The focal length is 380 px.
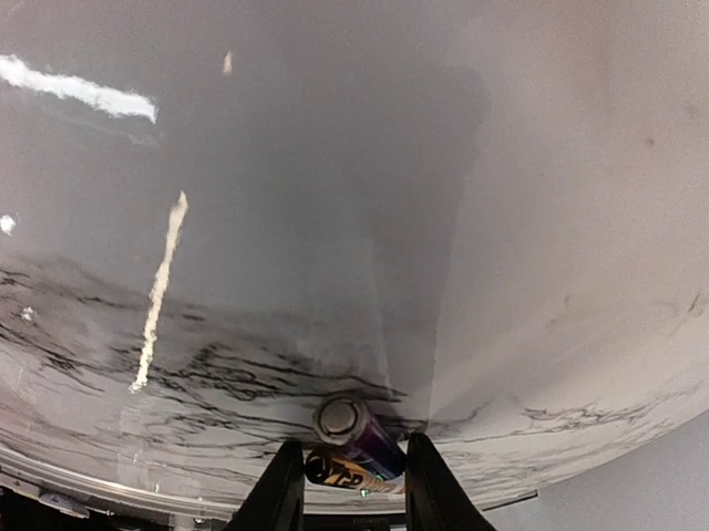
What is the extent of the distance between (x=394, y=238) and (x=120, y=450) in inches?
5.02

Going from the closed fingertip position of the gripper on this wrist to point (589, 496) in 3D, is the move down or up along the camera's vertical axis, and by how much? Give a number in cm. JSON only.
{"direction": "down", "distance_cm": 17.7}

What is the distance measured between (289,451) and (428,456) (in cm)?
3.3

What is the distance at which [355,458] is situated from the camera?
0.250ft

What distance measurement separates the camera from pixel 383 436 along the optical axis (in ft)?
0.252

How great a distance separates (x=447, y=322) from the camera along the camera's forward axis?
0.051 m

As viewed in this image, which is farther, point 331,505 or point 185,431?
point 331,505

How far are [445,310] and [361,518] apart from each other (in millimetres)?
286

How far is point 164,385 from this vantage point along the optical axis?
6.3 centimetres

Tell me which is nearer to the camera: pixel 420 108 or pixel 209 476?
pixel 420 108

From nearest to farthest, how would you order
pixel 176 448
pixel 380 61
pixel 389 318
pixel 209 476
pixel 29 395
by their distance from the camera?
1. pixel 380 61
2. pixel 389 318
3. pixel 29 395
4. pixel 176 448
5. pixel 209 476

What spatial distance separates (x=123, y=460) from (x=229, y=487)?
0.051 meters

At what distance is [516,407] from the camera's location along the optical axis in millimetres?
82

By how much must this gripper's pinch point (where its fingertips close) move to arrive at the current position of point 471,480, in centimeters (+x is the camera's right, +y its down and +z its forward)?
(6.3, 6.2, 7.5)

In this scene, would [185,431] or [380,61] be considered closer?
[380,61]

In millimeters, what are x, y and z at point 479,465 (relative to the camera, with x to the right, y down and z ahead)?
(55, 83, 136)

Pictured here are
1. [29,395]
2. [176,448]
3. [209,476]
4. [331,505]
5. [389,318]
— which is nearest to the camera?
[389,318]

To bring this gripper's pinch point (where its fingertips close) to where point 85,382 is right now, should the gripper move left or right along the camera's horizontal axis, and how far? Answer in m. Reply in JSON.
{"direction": "left", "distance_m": 0.056}

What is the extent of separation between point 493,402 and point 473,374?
0.019m

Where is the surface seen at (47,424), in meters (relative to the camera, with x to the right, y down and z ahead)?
(-0.099, 0.053, 0.091)

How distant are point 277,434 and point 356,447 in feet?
0.079

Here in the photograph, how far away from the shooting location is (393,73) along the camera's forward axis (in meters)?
0.026

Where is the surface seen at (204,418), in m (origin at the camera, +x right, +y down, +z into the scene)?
(-0.031, 0.035, 0.076)

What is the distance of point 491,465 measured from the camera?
0.139 m

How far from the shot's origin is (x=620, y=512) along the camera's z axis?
0.234 metres

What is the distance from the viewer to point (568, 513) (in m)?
0.287

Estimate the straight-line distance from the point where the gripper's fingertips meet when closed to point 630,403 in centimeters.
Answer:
9.8
